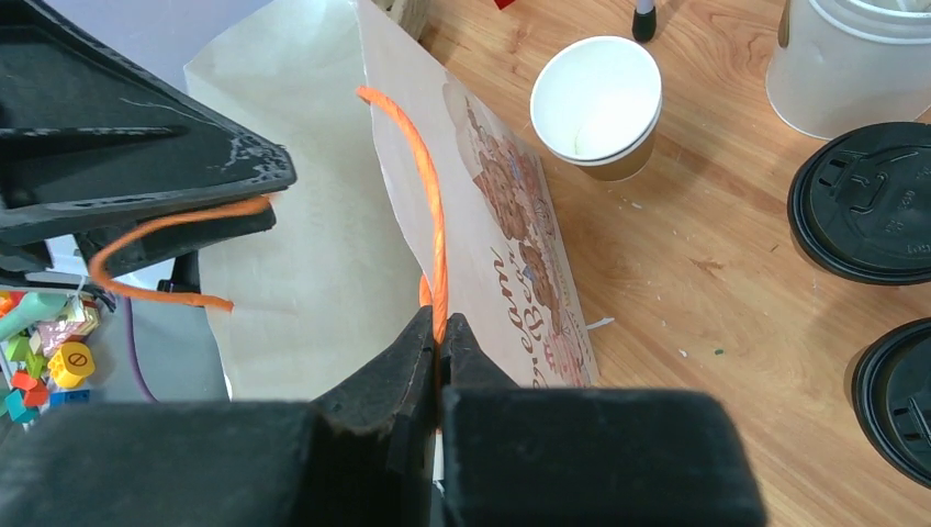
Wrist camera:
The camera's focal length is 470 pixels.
Of the white cup at pixel (x=596, y=96) and the bag at pixel (x=318, y=277), nearest the camera position is the bag.
The width across the white cup at pixel (x=596, y=96) works out to ninety millimetres.
Taking depth into account, the white cup at pixel (x=596, y=96) and the bag at pixel (x=318, y=277) are two hundred twenty-seven millimetres apart.
